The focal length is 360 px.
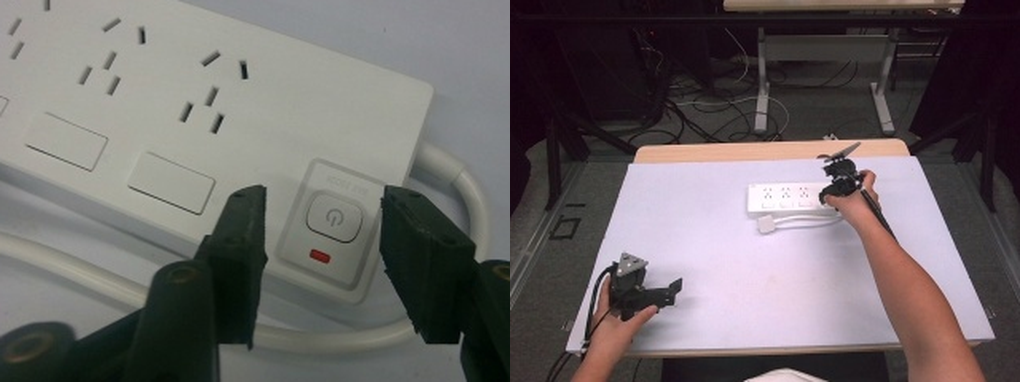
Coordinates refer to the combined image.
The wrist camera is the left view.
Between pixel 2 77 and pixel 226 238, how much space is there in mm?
130

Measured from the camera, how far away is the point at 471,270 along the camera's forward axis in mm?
66

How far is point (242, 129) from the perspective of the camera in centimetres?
13.1

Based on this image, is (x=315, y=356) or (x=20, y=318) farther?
(x=20, y=318)

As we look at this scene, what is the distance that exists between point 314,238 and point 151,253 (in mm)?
71

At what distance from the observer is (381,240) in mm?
113

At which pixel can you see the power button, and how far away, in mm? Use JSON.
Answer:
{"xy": [333, 220], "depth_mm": 118}

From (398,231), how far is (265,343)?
6.4cm

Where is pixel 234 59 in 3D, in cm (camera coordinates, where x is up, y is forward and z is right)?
(5.0, 13.7, -0.7)

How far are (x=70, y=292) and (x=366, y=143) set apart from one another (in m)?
0.132

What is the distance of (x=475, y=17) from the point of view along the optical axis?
5.96 inches

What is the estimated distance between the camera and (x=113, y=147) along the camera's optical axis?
137 mm

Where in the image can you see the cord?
(456, 172)

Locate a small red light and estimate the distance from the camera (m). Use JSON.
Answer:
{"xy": [318, 256], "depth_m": 0.116}

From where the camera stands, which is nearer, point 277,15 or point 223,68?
point 223,68

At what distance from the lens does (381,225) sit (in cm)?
11.3

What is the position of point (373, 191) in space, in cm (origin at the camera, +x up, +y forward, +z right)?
(0.0, 11.8, 4.0)

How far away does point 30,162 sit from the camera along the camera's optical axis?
141mm

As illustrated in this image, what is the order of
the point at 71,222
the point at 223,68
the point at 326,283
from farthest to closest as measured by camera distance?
the point at 71,222
the point at 223,68
the point at 326,283

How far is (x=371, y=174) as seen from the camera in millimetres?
120
